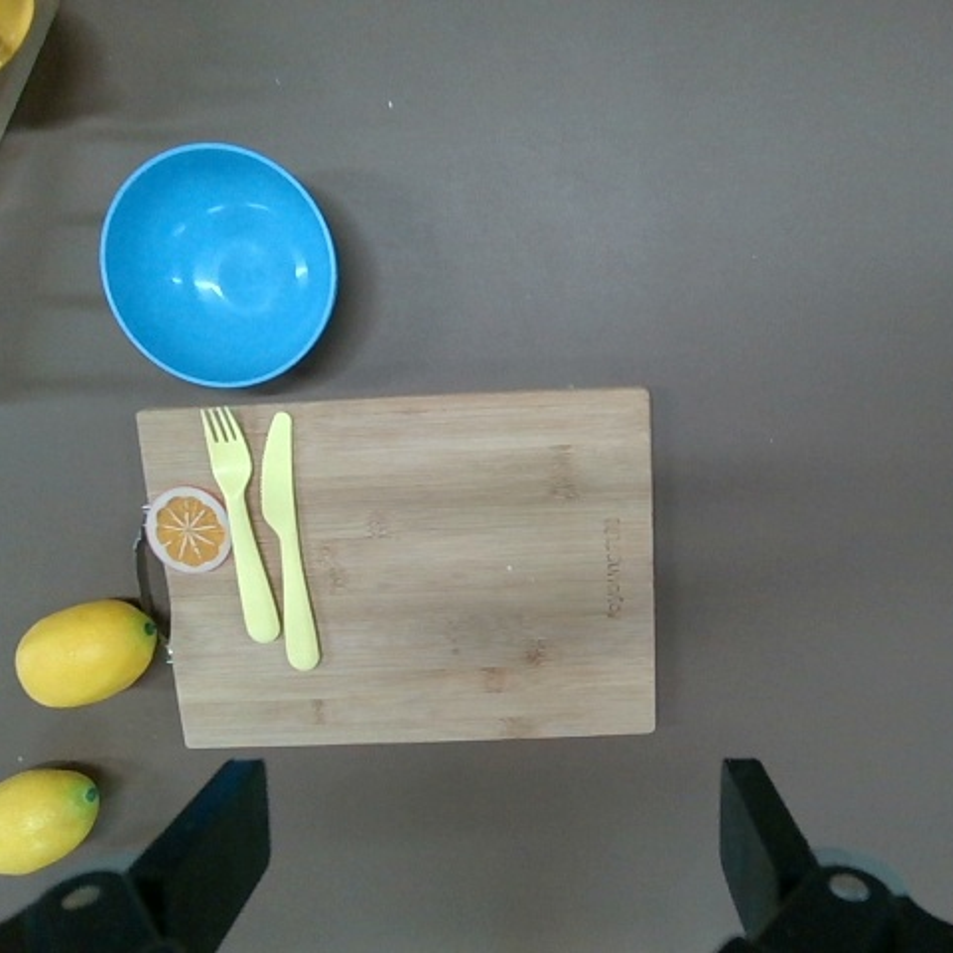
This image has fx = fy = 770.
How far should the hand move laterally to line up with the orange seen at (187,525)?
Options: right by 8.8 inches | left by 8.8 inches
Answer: left by 8.8 inches
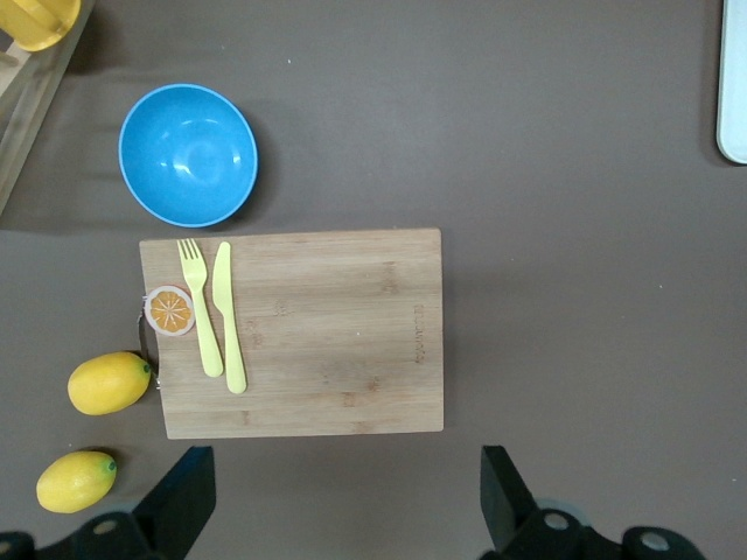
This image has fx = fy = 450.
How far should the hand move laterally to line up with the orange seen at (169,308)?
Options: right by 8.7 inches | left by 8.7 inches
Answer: left by 8.7 inches
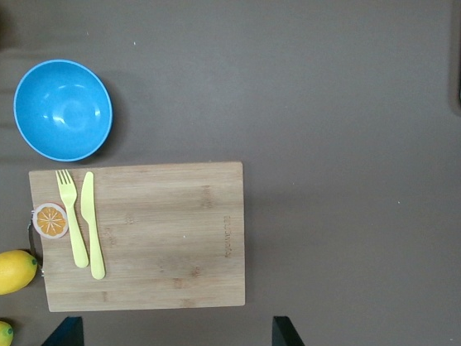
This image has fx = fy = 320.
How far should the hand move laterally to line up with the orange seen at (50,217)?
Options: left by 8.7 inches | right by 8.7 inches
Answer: left by 8.7 inches
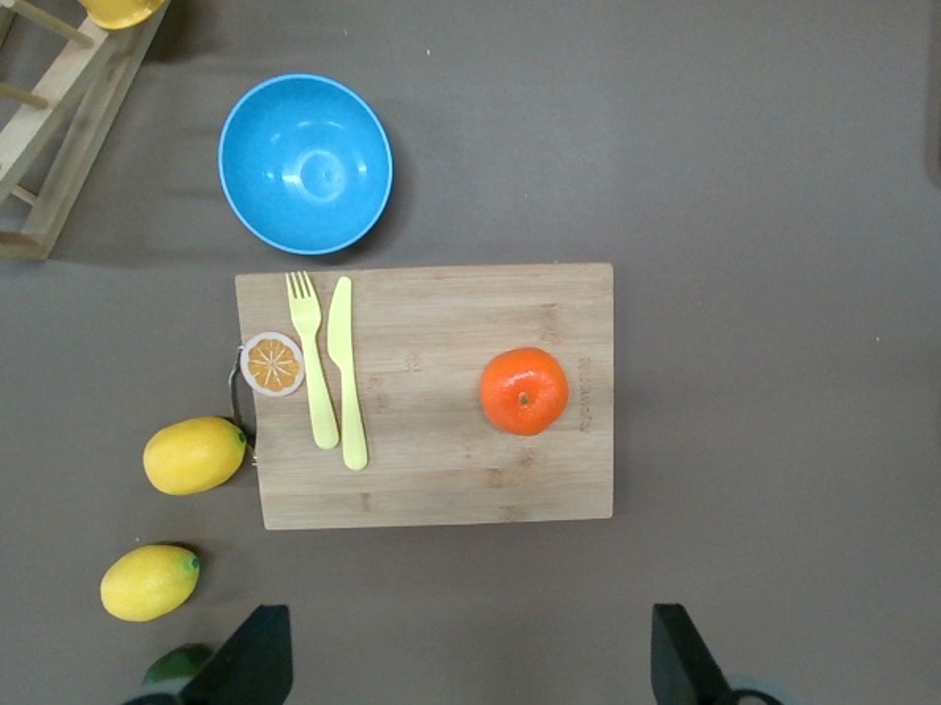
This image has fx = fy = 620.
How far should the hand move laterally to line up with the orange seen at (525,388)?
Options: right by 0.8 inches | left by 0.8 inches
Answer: right by 0.8 inches
